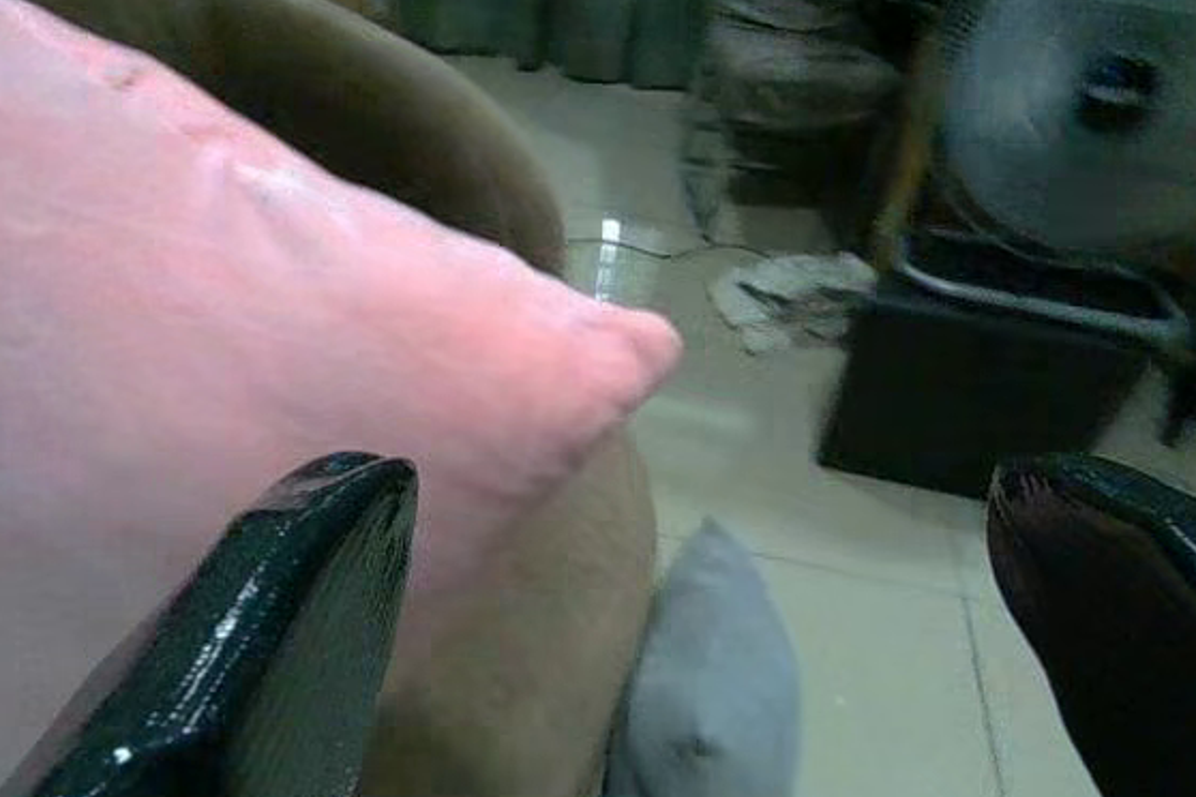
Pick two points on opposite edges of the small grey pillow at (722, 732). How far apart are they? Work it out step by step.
True span ≈ 12.8 cm
Opposite edges: (619, 721), (798, 741)
Span in pixels = √((798 − 619)² + (741 − 721)²) = 180 px
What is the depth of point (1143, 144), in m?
1.089
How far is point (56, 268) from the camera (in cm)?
20.6
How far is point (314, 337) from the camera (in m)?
0.219
